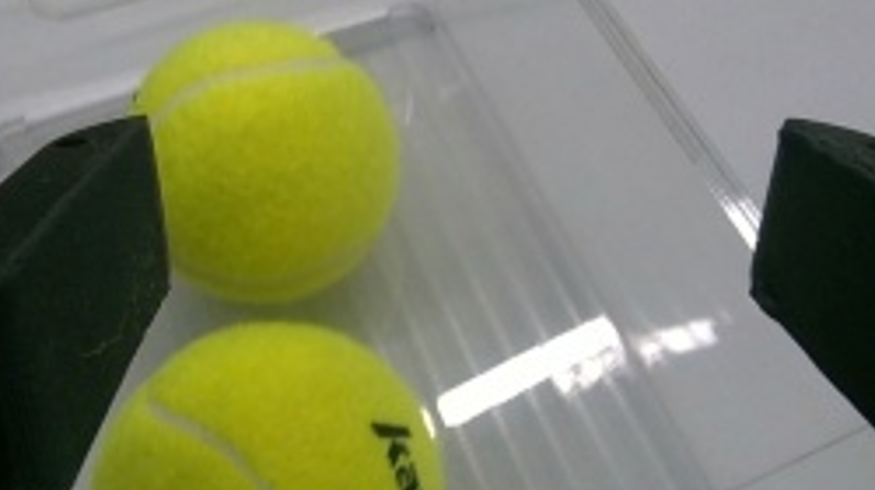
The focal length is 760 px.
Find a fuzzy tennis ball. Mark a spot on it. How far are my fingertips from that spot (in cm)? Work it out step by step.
Where the fingertips would meet: pixel (446, 194), depth: about 10.8 cm
Fuzzy tennis ball: pixel (267, 110), depth: about 16.4 cm
Ahead = object depth - fingertip depth = 16.4 - 10.8 = 5.6 cm
Right of the fingertips: about -3.6 cm
Down from the fingertips: about -2.1 cm
Straight-line distance = sqrt(ahead^2 + right^2 + down^2) = sqrt(5.6^2 + (-3.6)^2 + (-2.1)^2) = 7.0 cm
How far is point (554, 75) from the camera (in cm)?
24.9
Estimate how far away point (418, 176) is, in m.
0.229
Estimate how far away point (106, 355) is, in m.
0.087
